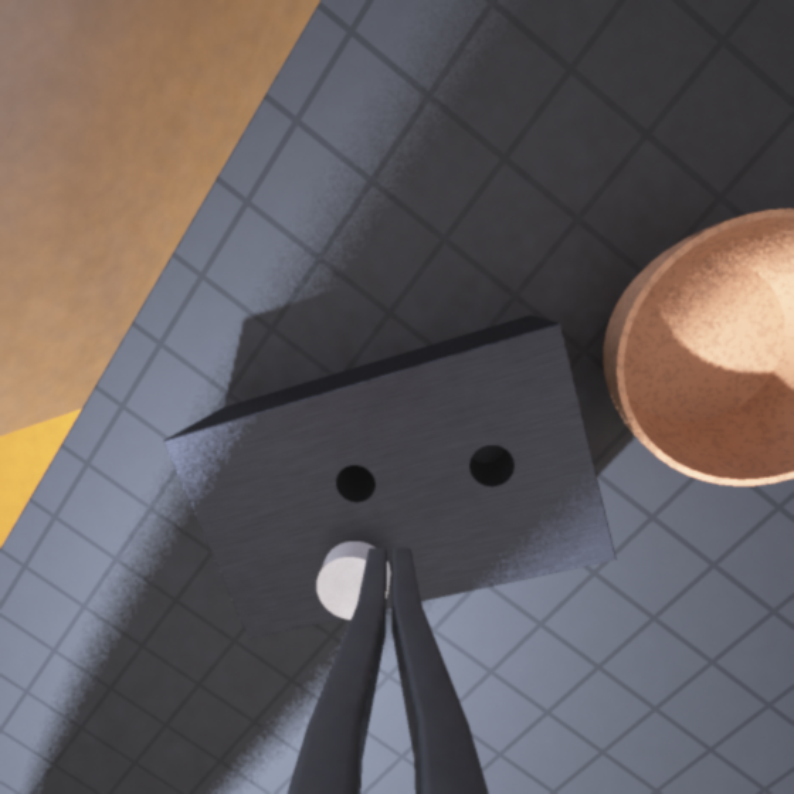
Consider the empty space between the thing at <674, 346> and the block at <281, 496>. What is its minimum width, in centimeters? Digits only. 1.7
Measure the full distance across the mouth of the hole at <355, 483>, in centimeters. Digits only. 1.7
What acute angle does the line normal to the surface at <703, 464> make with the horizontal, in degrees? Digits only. 7
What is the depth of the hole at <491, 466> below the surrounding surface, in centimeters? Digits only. 2.6
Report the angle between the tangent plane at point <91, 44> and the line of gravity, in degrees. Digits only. 0
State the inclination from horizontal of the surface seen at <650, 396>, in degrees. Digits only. 0
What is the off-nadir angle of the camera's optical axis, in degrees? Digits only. 14
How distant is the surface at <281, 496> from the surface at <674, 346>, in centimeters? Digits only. 19.2
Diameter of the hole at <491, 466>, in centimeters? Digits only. 1.8
